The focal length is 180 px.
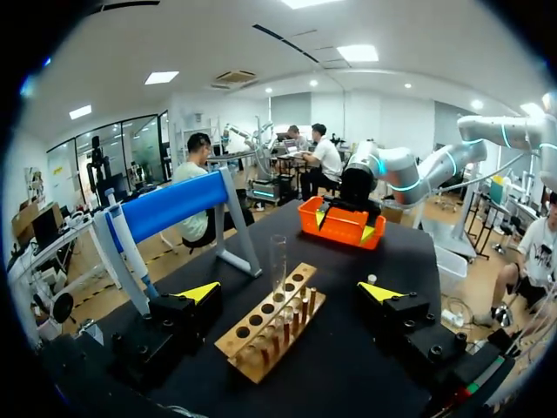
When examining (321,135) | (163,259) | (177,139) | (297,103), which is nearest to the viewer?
(163,259)

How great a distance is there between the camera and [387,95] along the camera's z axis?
143.96 inches

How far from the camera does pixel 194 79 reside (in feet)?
9.174

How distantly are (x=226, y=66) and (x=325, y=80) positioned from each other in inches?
94.12

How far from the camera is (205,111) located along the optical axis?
4.043 metres

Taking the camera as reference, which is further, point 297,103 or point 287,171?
point 297,103

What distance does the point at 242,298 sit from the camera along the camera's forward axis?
395 millimetres

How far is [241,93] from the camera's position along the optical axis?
181.59 inches

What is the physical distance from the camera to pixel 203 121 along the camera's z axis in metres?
4.080

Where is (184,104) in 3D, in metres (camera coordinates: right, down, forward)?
(-2.624, -2.893, 3.482)

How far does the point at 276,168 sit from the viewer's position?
10.578 feet

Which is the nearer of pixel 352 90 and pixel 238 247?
pixel 238 247

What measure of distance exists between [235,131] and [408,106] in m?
4.461

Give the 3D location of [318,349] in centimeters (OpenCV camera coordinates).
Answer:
(5.6, 24.3, 27.7)

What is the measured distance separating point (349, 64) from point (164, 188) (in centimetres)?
396.5

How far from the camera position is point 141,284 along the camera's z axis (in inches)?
49.56

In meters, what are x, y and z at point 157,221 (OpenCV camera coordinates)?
(-0.227, 0.006, 0.267)

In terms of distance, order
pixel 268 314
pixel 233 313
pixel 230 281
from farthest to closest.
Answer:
pixel 230 281
pixel 233 313
pixel 268 314

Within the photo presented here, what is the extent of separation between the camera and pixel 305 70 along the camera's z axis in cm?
306.5

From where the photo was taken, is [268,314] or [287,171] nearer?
[268,314]

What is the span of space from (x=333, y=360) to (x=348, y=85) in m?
5.361

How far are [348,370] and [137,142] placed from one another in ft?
20.279

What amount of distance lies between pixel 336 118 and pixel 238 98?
10.070 ft
